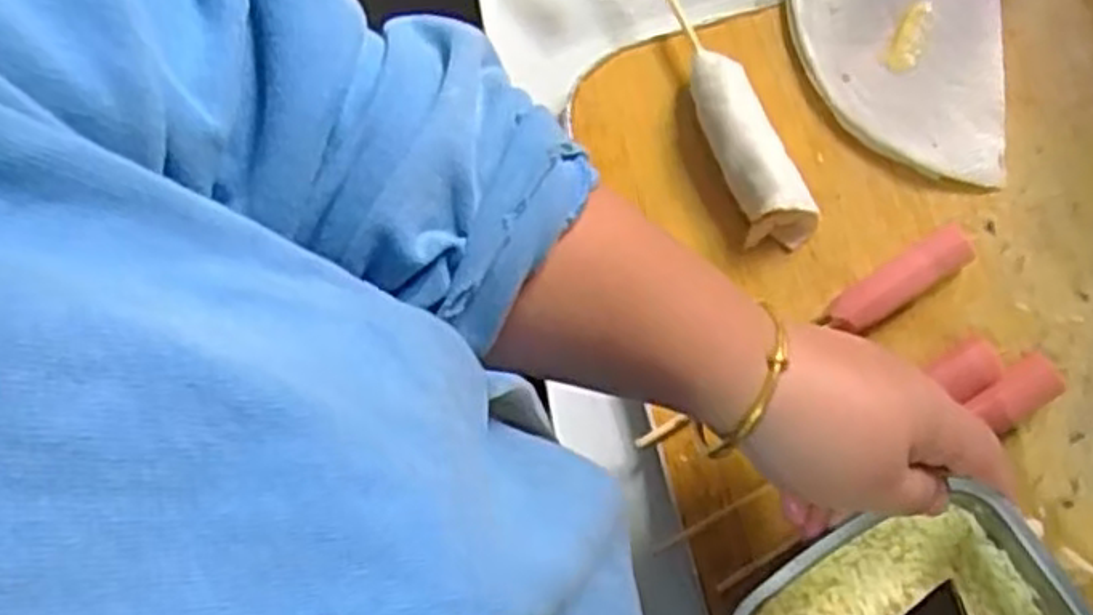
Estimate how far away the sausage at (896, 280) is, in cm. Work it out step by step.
Edges: (830, 327), (968, 236)
Real size: about 7.3 cm
Size in pixels = sqrt((968 - 830)^2 + (327 - 236)^2) = 165 px
Focal length: about 1020 px
Distance from the camera = focal length * real size / size in pixels = 1020 * 7.3 / 165 = 45.1 cm
